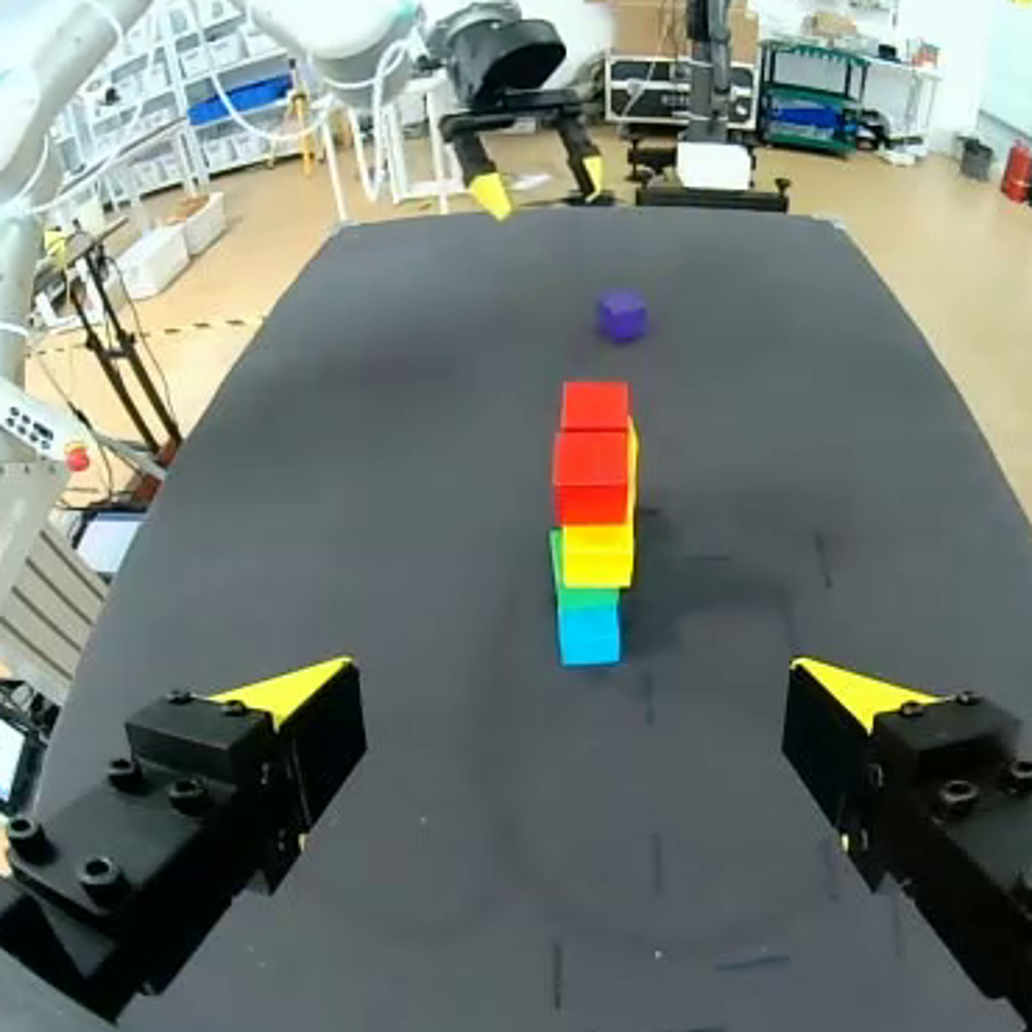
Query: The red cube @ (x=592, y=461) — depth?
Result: about 24.2 cm
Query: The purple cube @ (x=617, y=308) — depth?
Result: about 48.6 cm
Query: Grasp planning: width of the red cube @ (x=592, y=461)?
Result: about 3.0 cm
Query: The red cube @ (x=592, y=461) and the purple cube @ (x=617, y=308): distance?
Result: about 27.7 cm
